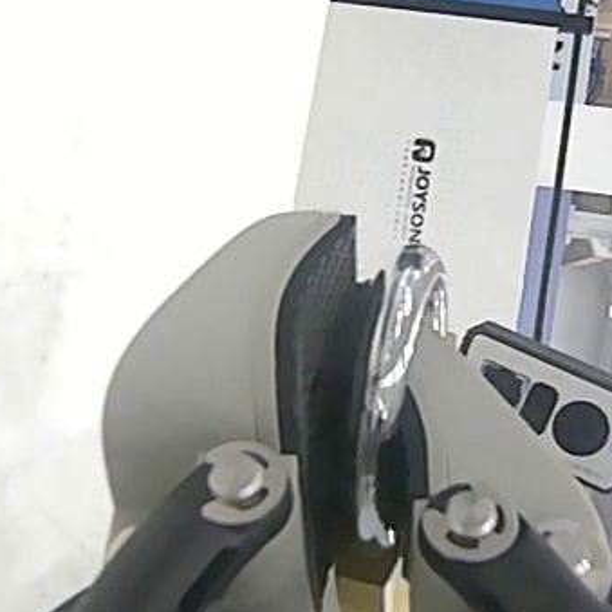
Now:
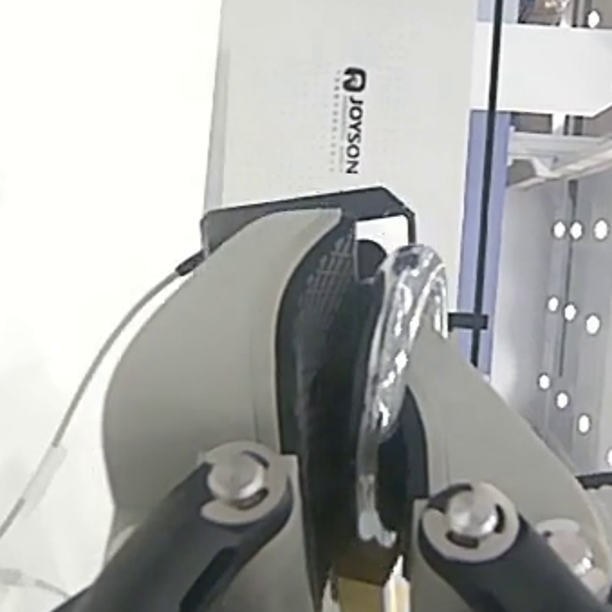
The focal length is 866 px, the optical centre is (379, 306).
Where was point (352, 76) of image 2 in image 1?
[422, 147]
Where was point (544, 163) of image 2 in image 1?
[603, 243]
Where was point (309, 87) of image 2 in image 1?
[380, 155]
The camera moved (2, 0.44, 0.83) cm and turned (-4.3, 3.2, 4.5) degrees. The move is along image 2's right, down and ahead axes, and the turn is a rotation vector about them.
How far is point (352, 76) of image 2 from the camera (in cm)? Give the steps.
In image 1: (422, 147)
Lens distortion: small
Without the rotation = (422, 147) rotated by (4.3, -3.2, -4.5) degrees = (359, 78)
Shift in x = 359 - 352 = 7 px, too small to triangulate
Depth by eye: about 357.5 cm
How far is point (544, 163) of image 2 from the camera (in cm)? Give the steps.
In image 1: (603, 243)
Lens distortion: small
Without the rotation = (603, 243) rotated by (4.3, -3.2, -4.5) degrees = (546, 163)
Shift in x = 546 - 544 = 2 px, too small to triangulate
Depth by eye: about 659.7 cm
